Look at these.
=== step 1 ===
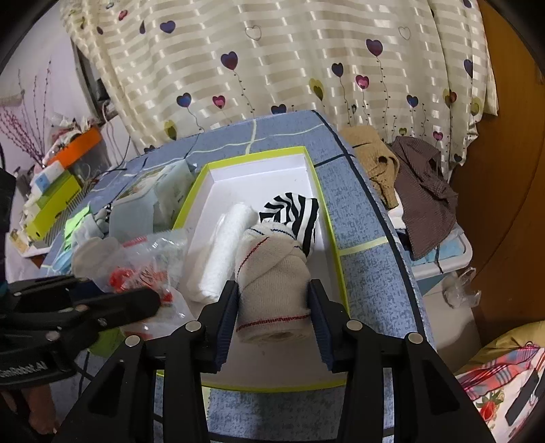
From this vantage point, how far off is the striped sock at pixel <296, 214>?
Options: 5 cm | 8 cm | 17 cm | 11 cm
17 cm
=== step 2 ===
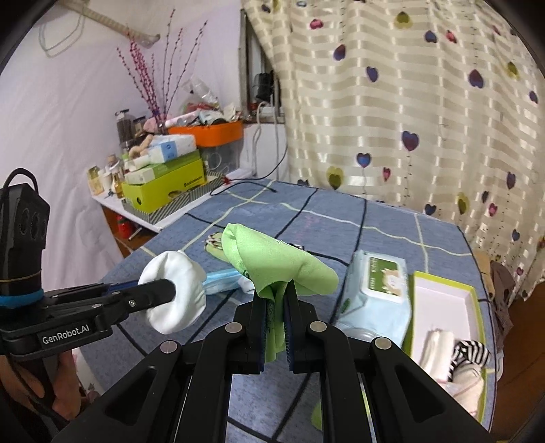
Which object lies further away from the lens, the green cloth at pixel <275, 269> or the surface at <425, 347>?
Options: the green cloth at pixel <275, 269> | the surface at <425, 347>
the surface at <425, 347>
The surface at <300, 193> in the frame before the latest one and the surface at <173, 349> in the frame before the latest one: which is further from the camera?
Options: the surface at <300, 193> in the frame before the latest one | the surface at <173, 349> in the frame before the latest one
the surface at <300, 193> in the frame before the latest one
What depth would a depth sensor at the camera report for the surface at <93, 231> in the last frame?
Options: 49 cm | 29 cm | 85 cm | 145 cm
85 cm
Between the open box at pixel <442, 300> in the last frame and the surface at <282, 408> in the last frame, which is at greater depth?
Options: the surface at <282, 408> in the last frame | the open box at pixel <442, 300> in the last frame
the open box at pixel <442, 300> in the last frame
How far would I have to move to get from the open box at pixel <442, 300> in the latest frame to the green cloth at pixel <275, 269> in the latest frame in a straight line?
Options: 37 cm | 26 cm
37 cm
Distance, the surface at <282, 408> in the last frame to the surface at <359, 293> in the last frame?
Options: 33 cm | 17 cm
17 cm
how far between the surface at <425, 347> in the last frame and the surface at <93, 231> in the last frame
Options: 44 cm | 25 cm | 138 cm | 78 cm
138 cm
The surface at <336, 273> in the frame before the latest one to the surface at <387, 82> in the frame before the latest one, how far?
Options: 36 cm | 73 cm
73 cm
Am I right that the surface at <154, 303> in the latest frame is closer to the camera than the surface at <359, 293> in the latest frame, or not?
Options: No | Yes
Yes
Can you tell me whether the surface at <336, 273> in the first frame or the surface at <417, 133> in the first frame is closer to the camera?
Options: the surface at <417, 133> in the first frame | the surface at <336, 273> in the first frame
the surface at <336, 273> in the first frame
